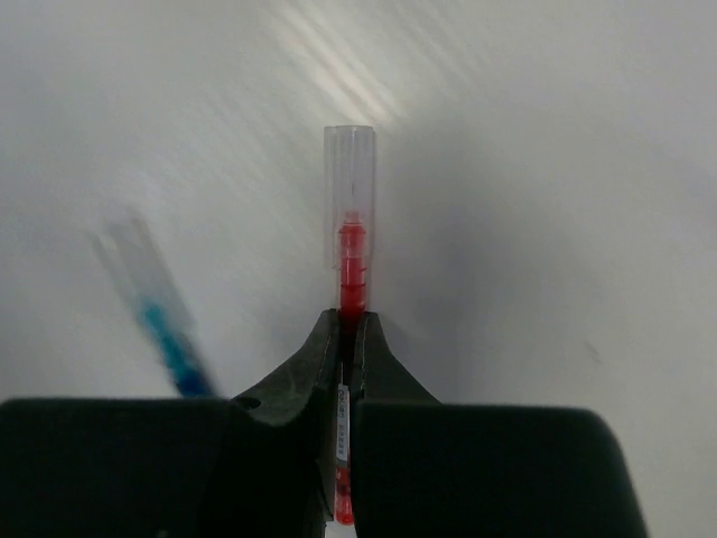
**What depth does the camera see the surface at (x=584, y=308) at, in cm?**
The depth is 14.1 cm.

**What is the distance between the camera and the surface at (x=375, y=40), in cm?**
It's 12.5 cm away.

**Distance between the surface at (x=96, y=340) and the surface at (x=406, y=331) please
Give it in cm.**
Somewhere around 10.5 cm.

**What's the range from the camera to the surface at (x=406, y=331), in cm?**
Looks like 14.4 cm.

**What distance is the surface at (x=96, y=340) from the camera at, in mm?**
The camera is 148 mm from the surface at (x=96, y=340).

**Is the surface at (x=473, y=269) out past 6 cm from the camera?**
Yes.

